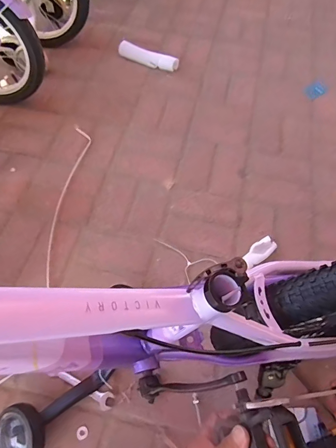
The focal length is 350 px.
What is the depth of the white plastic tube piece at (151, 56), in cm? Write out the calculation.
Opposite edges: (118, 47), (178, 67)
Actual size ≈ 24.0 cm
Apparent size = √((178 - 118)² + (67 - 47)²) = 63 px
Depth = focal length × actual size / apparent size = 350 × 24.0 / 63 = 133.3 cm
